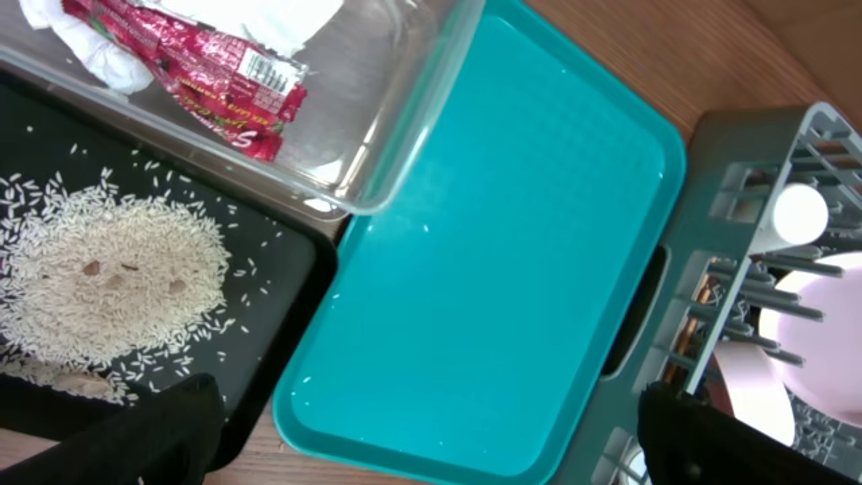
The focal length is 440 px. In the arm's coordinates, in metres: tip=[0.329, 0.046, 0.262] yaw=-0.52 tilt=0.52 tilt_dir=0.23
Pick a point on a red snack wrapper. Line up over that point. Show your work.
Red snack wrapper: pixel (235, 86)
Where the gripper would land: (300, 250)
Error right in the picture ~ -0.043 m
Error up in the picture ~ 0.110 m
Picture right, in the arm's axes = (cos(yaw), sin(yaw)) = (cos(-0.52), sin(-0.52)) = (0.868, -0.497)
Picture up, in the arm's axes = (-sin(yaw), cos(yaw)) = (0.497, 0.868)
Move = error right * picture right + error up * picture up = -0.043 * (0.868, -0.497) + 0.110 * (0.497, 0.868) = (0.017, 0.117) m
Goal = tip + move = (0.329, 0.046) + (0.017, 0.117) = (0.346, 0.163) m
Distance to move = sqrt(0.017**2 + 0.117**2) = 0.118 m
Lined up to begin with (within 0.02 m)? 0.118 >= 0.02, so no
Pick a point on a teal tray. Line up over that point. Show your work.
Teal tray: pixel (441, 375)
Where the gripper would land: (300, 250)
Error right in the picture ~ 0.121 m
Error up in the picture ~ -0.121 m
Picture right, in the arm's axes = (cos(yaw), sin(yaw)) = (cos(-0.52), sin(-0.52)) = (0.868, -0.497)
Picture up, in the arm's axes = (-sin(yaw), cos(yaw)) = (0.497, 0.868)
Move = error right * picture right + error up * picture up = 0.121 * (0.868, -0.497) + (-0.121) * (0.497, 0.868) = (0.045, -0.165) m
Goal = tip + move = (0.329, 0.046) + (0.045, -0.165) = (0.374, -0.119) m
Distance to move = sqrt(0.045**2 + (-0.165)**2) = 0.171 m
Lined up to begin with (within 0.02 m)? 0.171 >= 0.02, so no
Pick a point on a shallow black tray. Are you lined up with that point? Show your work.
Shallow black tray: pixel (43, 412)
Where the gripper would land: (300, 250)
Error right in the picture ~ -0.167 m
Error up in the picture ~ -0.103 m
Picture right, in the arm's axes = (cos(yaw), sin(yaw)) = (cos(-0.52), sin(-0.52)) = (0.868, -0.497)
Picture up, in the arm's axes = (-sin(yaw), cos(yaw)) = (0.497, 0.868)
Move = error right * picture right + error up * picture up = -0.167 * (0.868, -0.497) + (-0.103) * (0.497, 0.868) = (-0.196, -0.006) m
Goal = tip + move = (0.329, 0.046) + (-0.196, -0.006) = (0.133, 0.040) m
Distance to move = sqrt((-0.196)**2 + (-0.006)**2) = 0.196 m
Lined up (within 0.02 m)? 0.196 >= 0.02, so no
